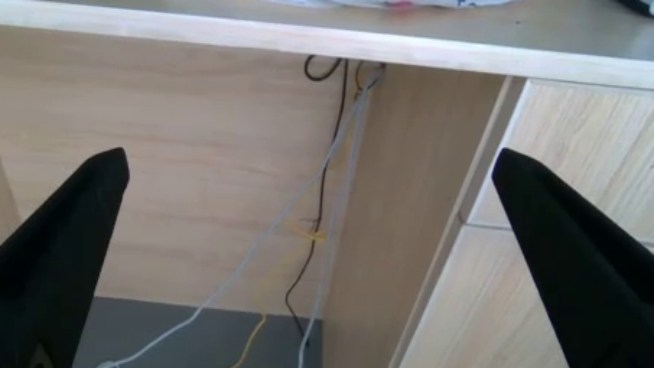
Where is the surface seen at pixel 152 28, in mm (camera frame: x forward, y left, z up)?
(290, 112, 100)

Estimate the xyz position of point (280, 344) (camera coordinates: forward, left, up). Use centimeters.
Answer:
(112.5, 11.5, -38.6)

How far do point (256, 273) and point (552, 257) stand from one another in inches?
41.45

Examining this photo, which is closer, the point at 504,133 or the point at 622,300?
the point at 622,300

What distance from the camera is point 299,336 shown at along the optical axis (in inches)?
45.02

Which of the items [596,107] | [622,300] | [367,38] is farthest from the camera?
[596,107]

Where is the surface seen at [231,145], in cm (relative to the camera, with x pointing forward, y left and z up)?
(90.2, 18.8, 7.5)

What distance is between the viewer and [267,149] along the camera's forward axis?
90.8 centimetres

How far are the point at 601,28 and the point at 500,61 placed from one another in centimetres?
10.6

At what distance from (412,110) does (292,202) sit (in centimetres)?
47.1

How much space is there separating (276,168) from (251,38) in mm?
645

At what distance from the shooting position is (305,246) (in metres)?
1.06

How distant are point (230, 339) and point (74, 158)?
553 mm

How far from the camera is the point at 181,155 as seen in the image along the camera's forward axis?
916mm

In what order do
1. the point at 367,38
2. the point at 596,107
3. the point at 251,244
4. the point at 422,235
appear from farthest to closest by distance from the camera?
1. the point at 251,244
2. the point at 422,235
3. the point at 596,107
4. the point at 367,38

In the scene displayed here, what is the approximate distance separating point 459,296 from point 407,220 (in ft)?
0.36

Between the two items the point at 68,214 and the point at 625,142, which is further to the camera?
the point at 625,142

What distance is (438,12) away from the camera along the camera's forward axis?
344 millimetres

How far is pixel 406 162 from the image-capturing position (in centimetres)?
57.2

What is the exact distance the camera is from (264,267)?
3.636ft

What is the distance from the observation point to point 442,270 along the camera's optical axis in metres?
0.44

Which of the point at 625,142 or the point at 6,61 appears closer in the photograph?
the point at 625,142

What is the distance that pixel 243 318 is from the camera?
3.801 feet
